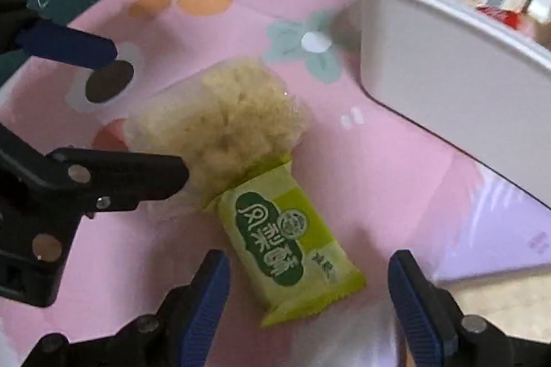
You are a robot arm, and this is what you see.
Q: Hey, how wide's the green snack pack at (288, 236)? A rough figure will do.
A: 4 cm
Q: How long is the green snack pack at (288, 236)? A rough figure will do.
A: 7 cm
Q: Length of the straight line joining the white bin at (504, 107) and the flat beige wafer pack at (532, 303)? A rough figure will do.
A: 9 cm
Q: Need depth of the white bin at (504, 107) from the camera. A rough figure will do.
A: 14 cm
Q: Camera distance of the green snack pack at (288, 236)? A rough figure will do.
A: 14 cm
